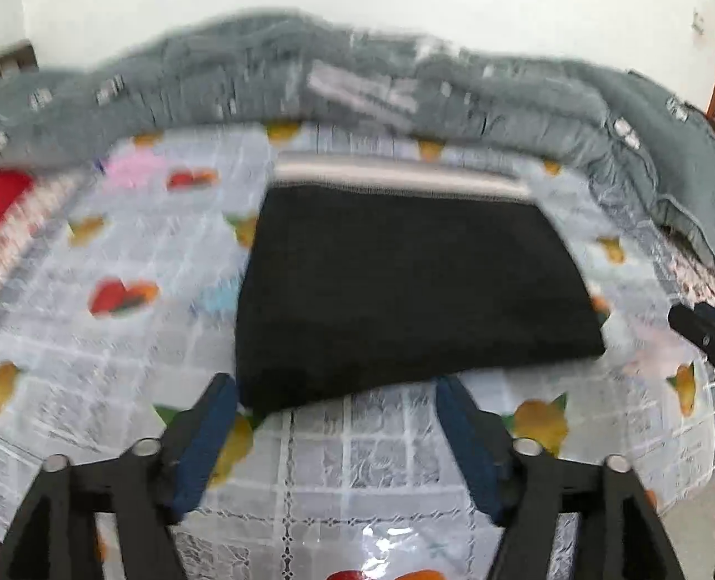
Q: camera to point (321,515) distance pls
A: Roughly 0.182 meters from the viewpoint.
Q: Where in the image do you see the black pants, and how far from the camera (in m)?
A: (409,288), 0.275 meters
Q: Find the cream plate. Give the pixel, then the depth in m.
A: I can't spot any cream plate.
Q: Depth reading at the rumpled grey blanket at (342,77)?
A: It's 0.457 meters away.
